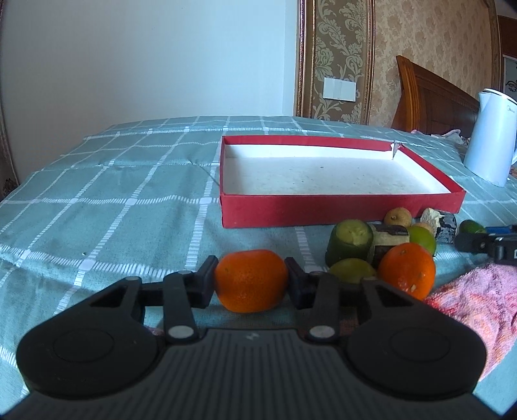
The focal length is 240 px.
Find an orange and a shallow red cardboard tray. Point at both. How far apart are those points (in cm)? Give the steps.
Orange: at (250, 279), depth ≈ 11.4 cm
Shallow red cardboard tray: at (279, 177), depth ≈ 30.2 cm
Offset in the image plane ≈ 7.9 cm
Depth offset = 30.2 - 11.4 = 18.8 cm
Straight-line distance = √(offset in the image plane² + depth offset²) = √(7.9² + 18.8²) = 20.4 cm
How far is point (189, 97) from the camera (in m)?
0.810
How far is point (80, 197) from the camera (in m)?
0.250
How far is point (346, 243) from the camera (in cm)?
15.2
